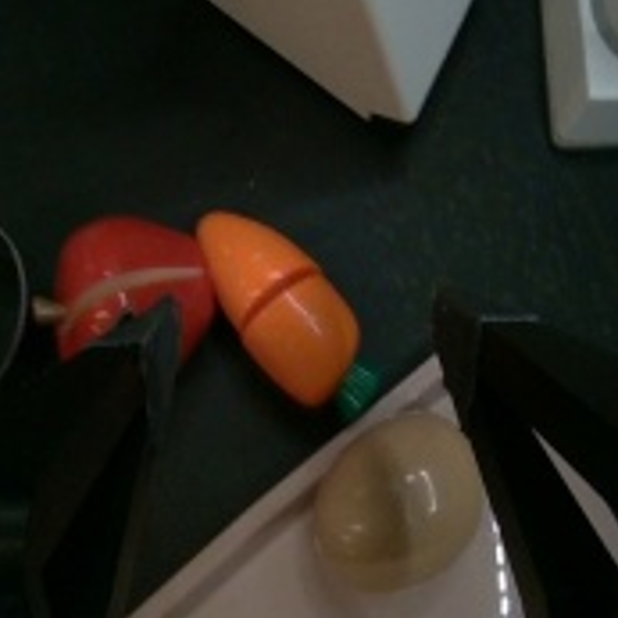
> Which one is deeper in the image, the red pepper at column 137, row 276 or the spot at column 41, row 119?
The spot at column 41, row 119
